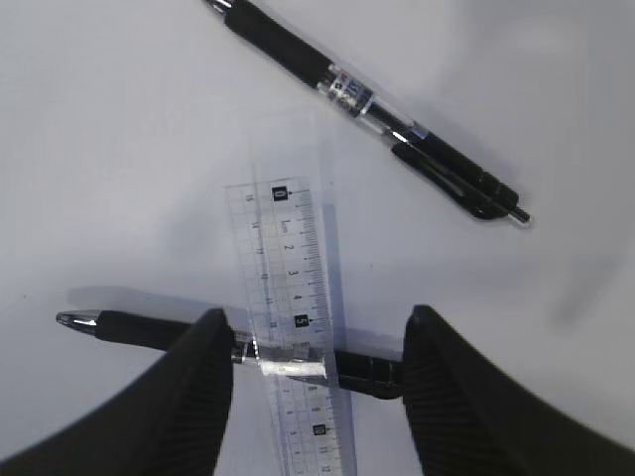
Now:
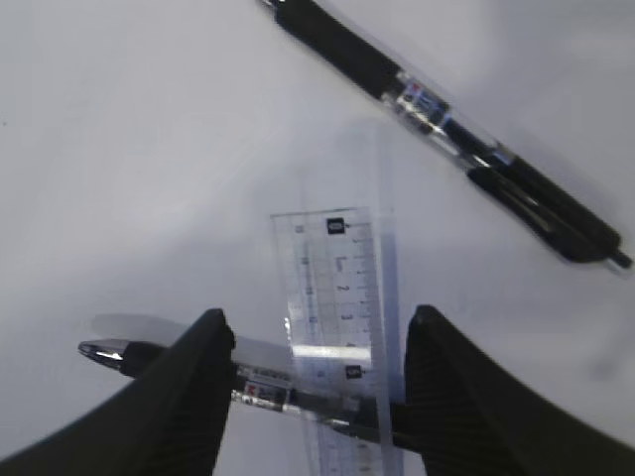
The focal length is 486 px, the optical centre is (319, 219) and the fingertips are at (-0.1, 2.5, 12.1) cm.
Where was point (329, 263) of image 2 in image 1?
[275, 226]
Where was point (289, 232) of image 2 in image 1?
[240, 201]
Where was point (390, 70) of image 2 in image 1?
[323, 64]
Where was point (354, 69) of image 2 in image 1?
[292, 63]
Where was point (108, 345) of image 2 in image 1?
[84, 314]
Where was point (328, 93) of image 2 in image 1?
[272, 85]
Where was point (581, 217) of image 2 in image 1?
[484, 180]
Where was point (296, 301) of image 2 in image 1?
[248, 261]
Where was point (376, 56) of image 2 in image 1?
[311, 51]
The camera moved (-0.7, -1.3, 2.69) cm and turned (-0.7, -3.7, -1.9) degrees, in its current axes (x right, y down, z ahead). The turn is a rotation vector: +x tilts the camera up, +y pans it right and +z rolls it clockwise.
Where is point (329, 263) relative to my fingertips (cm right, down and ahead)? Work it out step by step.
Match in image 1: (275, 226)
Lens distortion: small
Without the rotation = (275, 226) rotated by (0.7, 3.7, 1.9) degrees = (306, 219)
Disparity in y = 219 - 263 = -44 px
Pixels from centre = 219 - 219 = 0 px
Depth = (focal length * move down - pixels from centre * move ahead) / disparity = (486 * (-1.3) - 0 * 2.69) / (-44) = (-631.8 - 0) / (-44) = -631.8 / (-44) = 14.4 cm
Right of the camera = (x - centre x) * depth / focal length = (329 - 319) * 14.4 / 486 = 0.3 cm
Down from the camera = (y - centre y) * depth / focal length = (263 - 219) * 14.4 / 486 = 1.3 cm
Offset = (right, down, depth) - fingertips = (0.3, 1.3, 14.4) - (-0.1, 2.5, 12.1) = (0.4, -1.2, 2.3) cm
Would closing now pinch that exact spot? no
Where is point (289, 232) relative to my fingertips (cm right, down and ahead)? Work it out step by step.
Match in image 1: (240, 201)
Lens distortion: small
Without the rotation = (240, 201) rotated by (0.7, 3.7, 1.9) degrees = (273, 193)
Disparity in y = 193 - 232 = -39 px
Pixels from centre = 193 - 219 = -26 px
Depth = (focal length * move down - pixels from centre * move ahead) / disparity = (486 * (-1.3) - (-26) * 2.69) / (-39) = (-631.8 - (-69.94)) / (-39) = -561.86 / (-39) = 14.4 cm
Right of the camera = (x - centre x) * depth / focal length = (289 - 319) * 14.4 / 486 = -0.9 cm
Down from the camera = (y - centre y) * depth / focal length = (232 - 219) * 14.4 / 486 = 0.4 cm
Offset = (right, down, depth) - fingertips = (-0.9, 0.4, 14.4) - (-0.1, 2.5, 12.1) = (-0.8, -2.1, 2.3) cm
Would closing now pinch that exact spot? no
